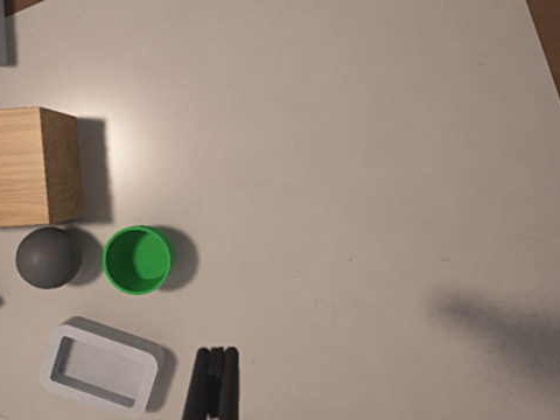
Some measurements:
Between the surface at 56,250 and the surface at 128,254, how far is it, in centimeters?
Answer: 5
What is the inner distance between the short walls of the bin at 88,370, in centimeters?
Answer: 6
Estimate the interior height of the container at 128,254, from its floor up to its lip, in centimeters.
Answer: 3
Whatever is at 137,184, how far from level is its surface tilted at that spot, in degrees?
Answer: 0
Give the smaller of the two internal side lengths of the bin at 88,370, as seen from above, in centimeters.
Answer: 3
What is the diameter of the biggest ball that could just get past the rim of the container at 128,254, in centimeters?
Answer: 4
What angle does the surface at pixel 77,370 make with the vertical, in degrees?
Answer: 90
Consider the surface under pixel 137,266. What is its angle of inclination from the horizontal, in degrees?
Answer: 1
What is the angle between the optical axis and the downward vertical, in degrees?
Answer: 5
